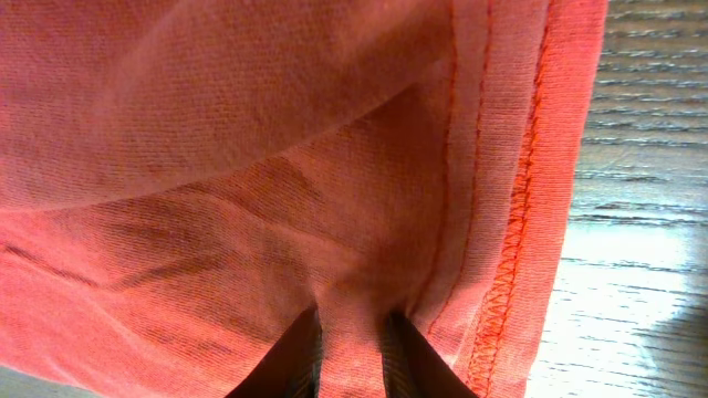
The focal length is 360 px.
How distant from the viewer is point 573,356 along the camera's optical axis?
8.8cm

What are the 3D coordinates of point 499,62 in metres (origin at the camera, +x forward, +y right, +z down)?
(0.067, 0.028, -0.026)

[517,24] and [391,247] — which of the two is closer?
[517,24]

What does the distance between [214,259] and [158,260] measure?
0.019m

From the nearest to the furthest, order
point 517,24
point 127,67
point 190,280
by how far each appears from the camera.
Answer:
point 517,24 < point 127,67 < point 190,280

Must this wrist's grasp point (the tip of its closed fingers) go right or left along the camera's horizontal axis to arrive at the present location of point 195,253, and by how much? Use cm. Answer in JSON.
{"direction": "left", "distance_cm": 4.5}

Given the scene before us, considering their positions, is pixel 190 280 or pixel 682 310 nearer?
pixel 682 310

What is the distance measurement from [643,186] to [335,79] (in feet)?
0.214

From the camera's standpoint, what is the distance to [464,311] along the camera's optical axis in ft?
0.287

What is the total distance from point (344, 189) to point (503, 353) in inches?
2.26

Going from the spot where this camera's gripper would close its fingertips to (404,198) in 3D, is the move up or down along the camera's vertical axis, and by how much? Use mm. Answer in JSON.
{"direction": "up", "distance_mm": 35}

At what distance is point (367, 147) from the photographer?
80 millimetres

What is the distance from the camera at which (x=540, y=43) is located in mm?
65

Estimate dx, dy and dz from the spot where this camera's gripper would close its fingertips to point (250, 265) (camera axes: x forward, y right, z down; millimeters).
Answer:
(6, -28, -16)

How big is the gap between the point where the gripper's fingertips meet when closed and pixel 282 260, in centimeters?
2.6

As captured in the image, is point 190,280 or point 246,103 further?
point 190,280

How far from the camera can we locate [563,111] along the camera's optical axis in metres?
0.069

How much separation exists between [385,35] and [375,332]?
7.3 centimetres

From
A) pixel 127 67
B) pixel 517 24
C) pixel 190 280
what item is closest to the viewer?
pixel 517 24

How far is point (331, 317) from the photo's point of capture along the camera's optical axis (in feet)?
0.322

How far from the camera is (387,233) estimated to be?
3.37 inches

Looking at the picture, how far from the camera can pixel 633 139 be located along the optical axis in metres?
0.068

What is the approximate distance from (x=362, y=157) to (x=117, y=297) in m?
0.096

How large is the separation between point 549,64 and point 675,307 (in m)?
0.060

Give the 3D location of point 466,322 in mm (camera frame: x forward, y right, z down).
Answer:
(89, 29, 31)

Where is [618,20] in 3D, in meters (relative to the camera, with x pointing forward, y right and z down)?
(0.062, 0.047, -0.031)

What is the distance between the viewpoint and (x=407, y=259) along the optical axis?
0.087 meters
